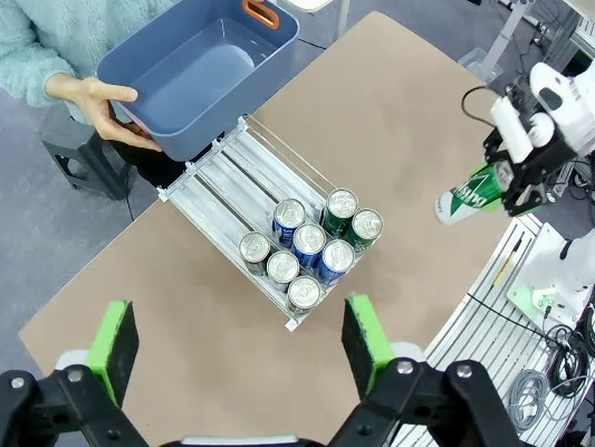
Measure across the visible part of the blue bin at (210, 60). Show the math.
True span ≈ 30.5 cm
Edge pixels: (132, 117), (282, 9)
Span in pixels = √((282 − 132)² + (117 − 9)²) = 185 px
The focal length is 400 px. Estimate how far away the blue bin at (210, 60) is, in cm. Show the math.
Depth = focal length × true span ÷ span in pixels = 400 × 30.5 ÷ 185 = 65.9 cm
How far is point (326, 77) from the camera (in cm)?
90.5
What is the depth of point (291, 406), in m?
0.64
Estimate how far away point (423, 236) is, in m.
0.75
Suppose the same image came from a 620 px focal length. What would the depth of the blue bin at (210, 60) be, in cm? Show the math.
Depth = focal length × true span ÷ span in pixels = 620 × 30.5 ÷ 185 = 102.2 cm
